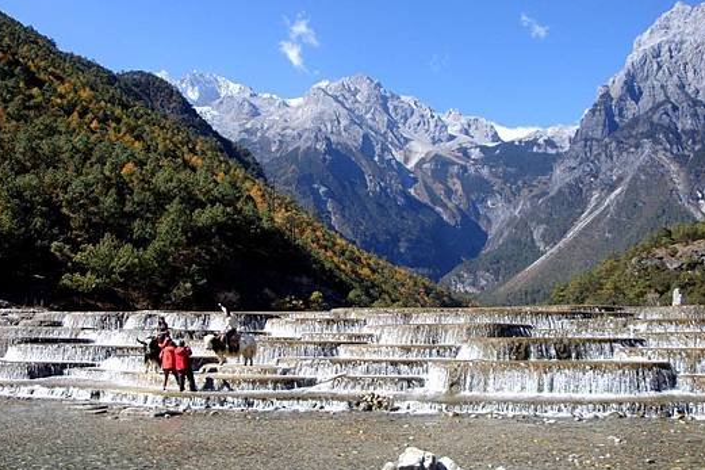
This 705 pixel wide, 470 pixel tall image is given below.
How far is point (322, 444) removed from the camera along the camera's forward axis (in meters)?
19.1

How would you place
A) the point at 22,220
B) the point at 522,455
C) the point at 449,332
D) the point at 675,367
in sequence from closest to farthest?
1. the point at 522,455
2. the point at 675,367
3. the point at 449,332
4. the point at 22,220

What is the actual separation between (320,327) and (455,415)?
19.5 metres

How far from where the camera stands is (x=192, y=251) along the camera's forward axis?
77972 millimetres

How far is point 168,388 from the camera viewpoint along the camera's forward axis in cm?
2935

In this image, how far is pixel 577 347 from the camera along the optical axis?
1283 inches

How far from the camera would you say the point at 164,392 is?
2829 cm

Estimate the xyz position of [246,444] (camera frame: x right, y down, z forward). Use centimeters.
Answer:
(-266, 529, 1903)

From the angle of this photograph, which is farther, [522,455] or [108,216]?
[108,216]

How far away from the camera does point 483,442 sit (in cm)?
1925

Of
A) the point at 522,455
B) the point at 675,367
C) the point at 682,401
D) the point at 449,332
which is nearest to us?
the point at 522,455

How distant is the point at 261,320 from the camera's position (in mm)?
45700

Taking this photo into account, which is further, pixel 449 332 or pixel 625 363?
pixel 449 332

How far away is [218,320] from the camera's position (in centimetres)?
4781

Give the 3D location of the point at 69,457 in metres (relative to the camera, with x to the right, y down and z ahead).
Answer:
(-6.42, 5.04, 17.11)

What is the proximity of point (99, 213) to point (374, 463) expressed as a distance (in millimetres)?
62651

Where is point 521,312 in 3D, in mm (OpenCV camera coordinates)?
(9821, 4483, 44062)

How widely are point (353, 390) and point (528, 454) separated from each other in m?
12.1

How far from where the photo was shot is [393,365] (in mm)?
30851

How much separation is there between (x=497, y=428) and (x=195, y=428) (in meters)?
8.62

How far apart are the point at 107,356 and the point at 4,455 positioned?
19.9 m

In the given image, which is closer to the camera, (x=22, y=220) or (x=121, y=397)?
(x=121, y=397)

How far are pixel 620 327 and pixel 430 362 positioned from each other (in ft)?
43.4
